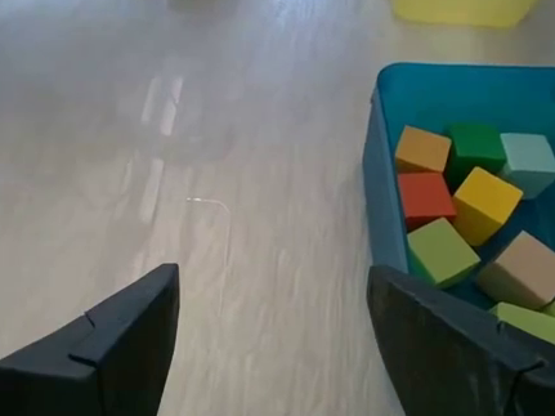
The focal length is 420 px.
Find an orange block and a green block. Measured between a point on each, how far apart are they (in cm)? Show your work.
Orange block: at (428, 204), depth ≈ 23.5 cm
Green block: at (444, 256), depth ≈ 21.7 cm
Offset in the image plane ≈ 2.8 cm
Depth offset = 23.5 − 21.7 = 1.8 cm
Straight-line distance = √(offset in the image plane² + depth offset²) = √(2.8² + 1.8²) = 3.3 cm
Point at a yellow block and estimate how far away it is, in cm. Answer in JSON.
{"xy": [487, 197], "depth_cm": 23.5}
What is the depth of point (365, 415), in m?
0.211
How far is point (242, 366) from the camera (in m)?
0.226
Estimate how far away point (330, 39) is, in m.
0.374
